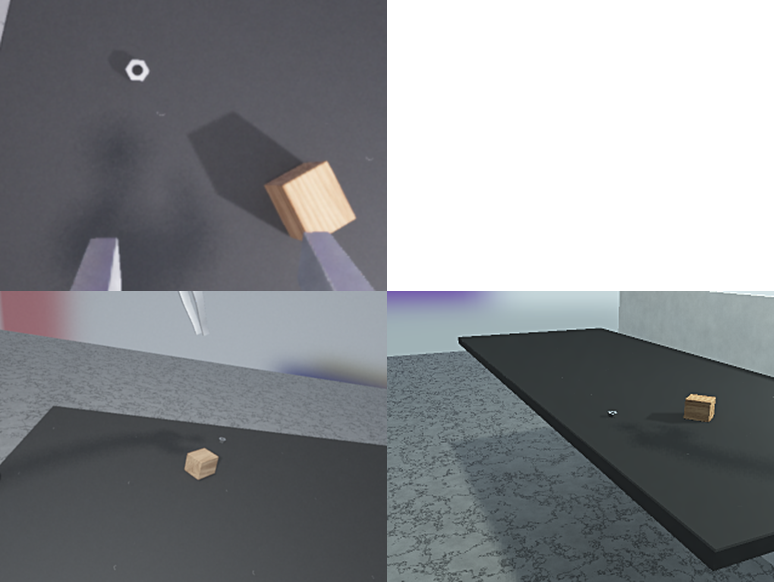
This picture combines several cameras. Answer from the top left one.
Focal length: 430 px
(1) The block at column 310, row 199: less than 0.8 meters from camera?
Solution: yes
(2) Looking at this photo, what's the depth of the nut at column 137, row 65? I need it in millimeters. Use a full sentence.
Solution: The nut at column 137, row 65 lies at roughly 361 millimeters from the camera.
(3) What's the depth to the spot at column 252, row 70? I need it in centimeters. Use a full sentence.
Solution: The range from the camera to the spot at column 252, row 70 is 38.5 centimeters.
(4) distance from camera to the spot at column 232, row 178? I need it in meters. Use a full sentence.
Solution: The distance from the camera to the spot at column 232, row 178 is 0.373 meters.
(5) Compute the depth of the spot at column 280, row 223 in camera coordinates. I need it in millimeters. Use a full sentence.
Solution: The spot at column 280, row 223 is at a depth of 378 millimeters.
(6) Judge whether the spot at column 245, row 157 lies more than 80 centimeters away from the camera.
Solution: no
